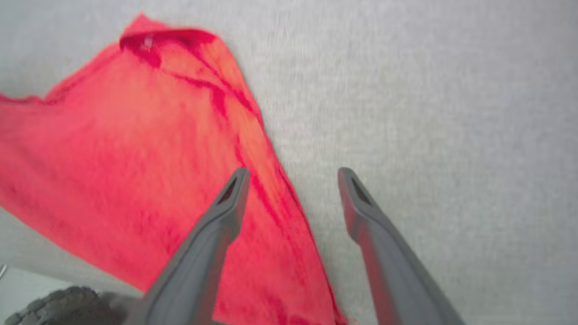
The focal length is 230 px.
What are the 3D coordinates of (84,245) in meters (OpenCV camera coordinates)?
(-0.175, 0.071, 0.188)

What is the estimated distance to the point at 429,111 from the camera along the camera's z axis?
0.174m

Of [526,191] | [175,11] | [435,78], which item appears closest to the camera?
[526,191]

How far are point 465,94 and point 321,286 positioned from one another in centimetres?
18.5

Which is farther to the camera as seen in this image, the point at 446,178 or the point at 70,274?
the point at 70,274

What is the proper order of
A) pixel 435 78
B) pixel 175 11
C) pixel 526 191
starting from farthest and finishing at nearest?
1. pixel 175 11
2. pixel 435 78
3. pixel 526 191

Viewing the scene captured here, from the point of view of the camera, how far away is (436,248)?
0.149m

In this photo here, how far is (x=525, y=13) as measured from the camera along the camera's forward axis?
197mm

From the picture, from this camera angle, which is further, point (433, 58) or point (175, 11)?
point (175, 11)

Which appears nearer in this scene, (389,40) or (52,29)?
(389,40)

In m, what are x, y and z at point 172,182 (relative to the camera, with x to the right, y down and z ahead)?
(-0.096, 0.016, 0.188)

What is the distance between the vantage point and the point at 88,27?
0.270m

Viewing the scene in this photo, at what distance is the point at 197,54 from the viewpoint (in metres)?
0.202

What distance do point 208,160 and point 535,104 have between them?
26.2cm

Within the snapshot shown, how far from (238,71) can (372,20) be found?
135 mm

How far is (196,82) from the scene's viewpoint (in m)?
0.197

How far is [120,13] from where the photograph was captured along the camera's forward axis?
10.46 inches

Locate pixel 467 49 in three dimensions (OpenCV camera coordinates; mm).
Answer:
(154, -97, 188)

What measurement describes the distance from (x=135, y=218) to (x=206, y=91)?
0.406 ft

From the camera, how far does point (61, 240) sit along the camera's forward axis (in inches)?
7.57

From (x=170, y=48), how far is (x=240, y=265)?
0.692ft

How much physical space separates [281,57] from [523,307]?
0.828ft

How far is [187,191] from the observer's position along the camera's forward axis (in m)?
0.185
